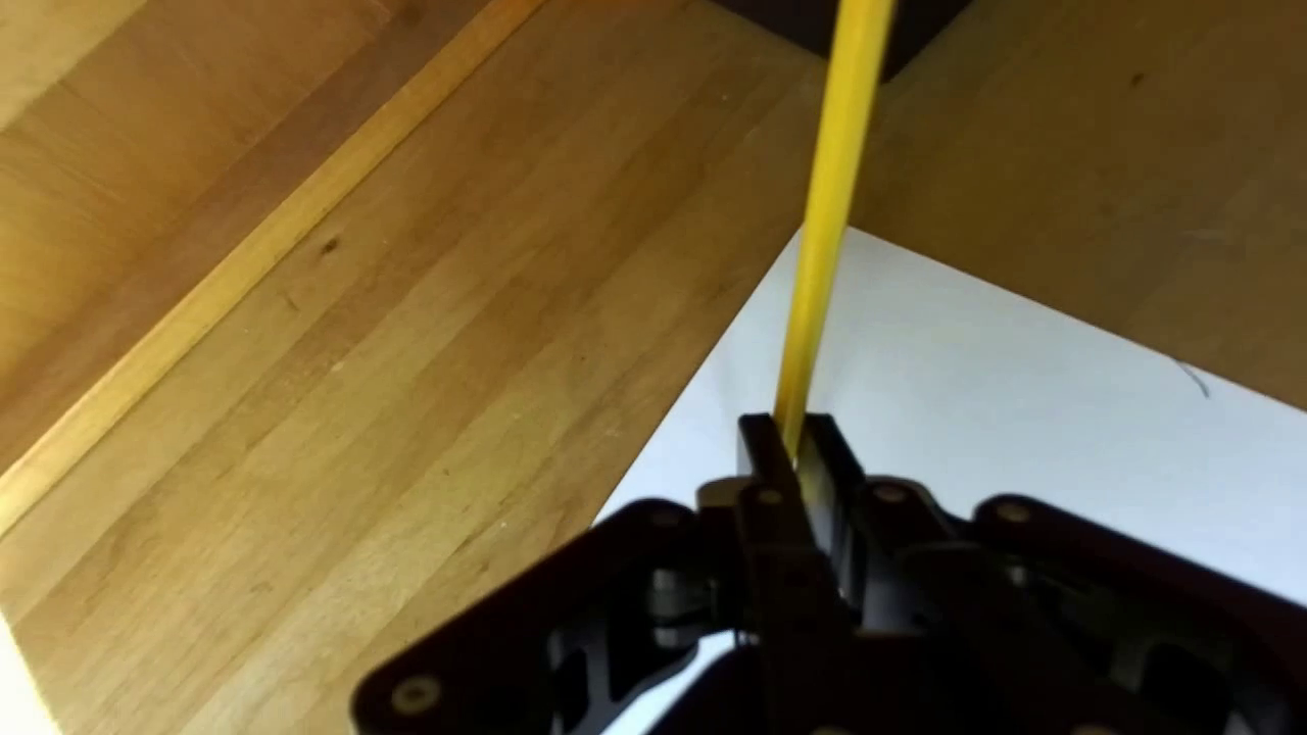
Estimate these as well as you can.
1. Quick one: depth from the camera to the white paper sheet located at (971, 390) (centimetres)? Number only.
22.5
